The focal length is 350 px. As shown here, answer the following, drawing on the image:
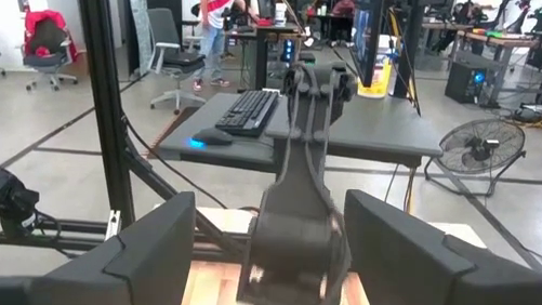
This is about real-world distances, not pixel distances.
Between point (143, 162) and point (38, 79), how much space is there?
17.697 ft

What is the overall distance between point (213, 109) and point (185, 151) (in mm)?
338

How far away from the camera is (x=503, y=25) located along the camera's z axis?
5073 mm

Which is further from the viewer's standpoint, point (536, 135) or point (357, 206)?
point (536, 135)

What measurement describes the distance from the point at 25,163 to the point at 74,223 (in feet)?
8.14

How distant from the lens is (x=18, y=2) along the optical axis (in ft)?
14.89

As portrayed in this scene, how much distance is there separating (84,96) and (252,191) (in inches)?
120.60

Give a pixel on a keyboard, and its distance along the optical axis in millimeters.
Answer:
(248, 110), 1271 millimeters

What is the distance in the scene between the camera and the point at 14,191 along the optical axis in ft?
2.09

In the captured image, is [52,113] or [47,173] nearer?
[47,173]

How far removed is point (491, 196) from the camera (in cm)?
274.6

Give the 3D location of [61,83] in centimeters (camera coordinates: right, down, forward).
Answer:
(-304.0, -99.4, 477.8)

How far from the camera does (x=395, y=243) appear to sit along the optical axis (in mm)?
81

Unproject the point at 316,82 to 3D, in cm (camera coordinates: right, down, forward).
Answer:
(4.8, -7.6, 38.4)

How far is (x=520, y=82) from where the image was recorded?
4.87 m

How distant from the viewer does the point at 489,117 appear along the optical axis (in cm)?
438.2

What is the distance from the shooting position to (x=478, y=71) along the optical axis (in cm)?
472.0

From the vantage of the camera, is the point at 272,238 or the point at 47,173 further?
the point at 47,173
